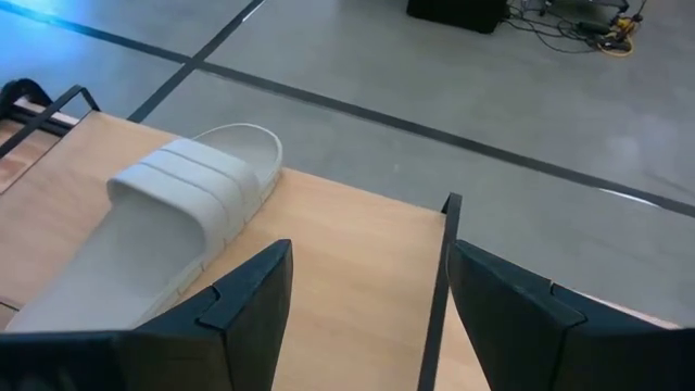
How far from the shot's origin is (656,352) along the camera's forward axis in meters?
0.044

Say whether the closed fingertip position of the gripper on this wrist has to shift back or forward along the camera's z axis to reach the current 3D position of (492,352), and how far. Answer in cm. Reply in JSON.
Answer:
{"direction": "back", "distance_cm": 2.8}

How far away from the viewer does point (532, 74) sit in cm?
221.9

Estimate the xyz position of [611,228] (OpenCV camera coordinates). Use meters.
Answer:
(1.220, 0.151, 1.607)

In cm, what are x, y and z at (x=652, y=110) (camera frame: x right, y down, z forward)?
(184.0, -51.4, 210.4)

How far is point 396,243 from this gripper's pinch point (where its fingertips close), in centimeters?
22.4

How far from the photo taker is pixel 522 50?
2.355 meters

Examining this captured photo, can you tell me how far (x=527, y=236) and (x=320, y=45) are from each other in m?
1.616

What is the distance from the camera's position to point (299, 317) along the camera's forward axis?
0.285 meters

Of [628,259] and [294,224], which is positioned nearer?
[294,224]

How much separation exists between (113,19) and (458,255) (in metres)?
2.822

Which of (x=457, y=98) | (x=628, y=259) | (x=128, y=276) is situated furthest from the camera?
(x=457, y=98)

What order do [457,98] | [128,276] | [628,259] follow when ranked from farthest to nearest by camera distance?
[457,98]
[628,259]
[128,276]

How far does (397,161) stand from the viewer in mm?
1742

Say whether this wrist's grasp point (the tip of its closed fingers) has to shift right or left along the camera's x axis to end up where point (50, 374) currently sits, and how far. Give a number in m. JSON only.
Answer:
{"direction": "left", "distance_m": 0.040}

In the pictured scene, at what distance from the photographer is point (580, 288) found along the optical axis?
1431mm

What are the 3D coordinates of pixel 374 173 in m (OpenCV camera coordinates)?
(0.133, -0.107, 1.687)

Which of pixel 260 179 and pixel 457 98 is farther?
pixel 457 98

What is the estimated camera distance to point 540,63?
7.494 feet

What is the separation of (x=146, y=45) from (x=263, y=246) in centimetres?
229.6

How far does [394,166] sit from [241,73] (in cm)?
104.2

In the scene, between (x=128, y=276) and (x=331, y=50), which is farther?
(x=331, y=50)

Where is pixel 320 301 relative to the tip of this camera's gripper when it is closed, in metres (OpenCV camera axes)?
(-0.031, 0.069, 0.184)

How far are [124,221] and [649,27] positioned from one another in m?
3.629

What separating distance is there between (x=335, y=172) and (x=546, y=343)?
1618mm

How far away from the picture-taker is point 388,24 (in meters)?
2.399

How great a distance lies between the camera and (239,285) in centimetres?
7.5
